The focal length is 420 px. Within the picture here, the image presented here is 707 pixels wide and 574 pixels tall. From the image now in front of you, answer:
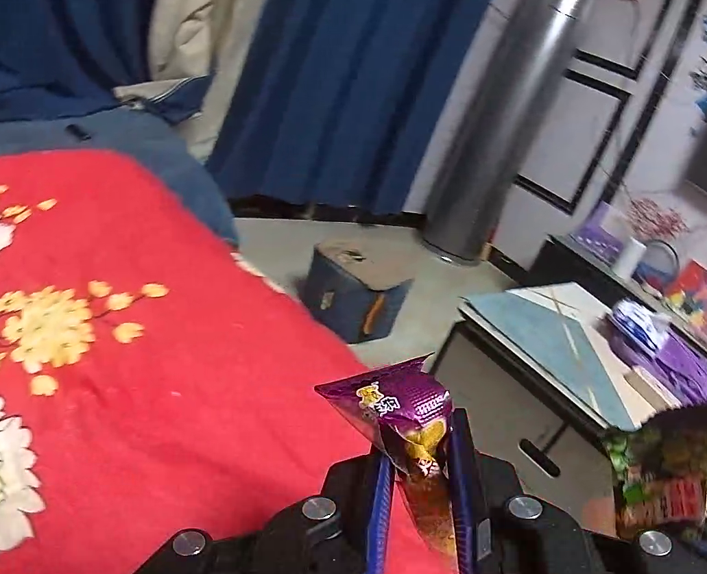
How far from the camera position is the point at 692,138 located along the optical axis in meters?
1.533

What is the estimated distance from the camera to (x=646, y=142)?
1741 millimetres

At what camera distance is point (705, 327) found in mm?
1496

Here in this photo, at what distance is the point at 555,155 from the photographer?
214.3cm

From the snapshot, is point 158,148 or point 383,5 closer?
point 158,148

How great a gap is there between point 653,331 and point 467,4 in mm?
1781

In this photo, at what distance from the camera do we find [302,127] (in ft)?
5.866

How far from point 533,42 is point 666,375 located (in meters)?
1.862

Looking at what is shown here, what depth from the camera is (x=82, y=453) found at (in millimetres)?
159

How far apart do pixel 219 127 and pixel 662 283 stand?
7.121 ft

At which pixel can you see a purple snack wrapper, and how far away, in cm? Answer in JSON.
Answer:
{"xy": [400, 413], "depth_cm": 9.9}

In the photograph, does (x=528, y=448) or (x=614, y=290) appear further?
(x=614, y=290)

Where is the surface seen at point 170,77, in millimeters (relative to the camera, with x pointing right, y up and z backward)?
(-658, 735, -1245)

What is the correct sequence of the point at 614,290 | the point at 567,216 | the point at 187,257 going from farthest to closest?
the point at 567,216
the point at 614,290
the point at 187,257

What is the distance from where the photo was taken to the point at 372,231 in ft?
7.599

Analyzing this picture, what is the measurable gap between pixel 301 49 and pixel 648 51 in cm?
183.2

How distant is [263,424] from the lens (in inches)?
8.52

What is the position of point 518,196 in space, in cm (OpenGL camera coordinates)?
(97.1, 56.2, -237.1)
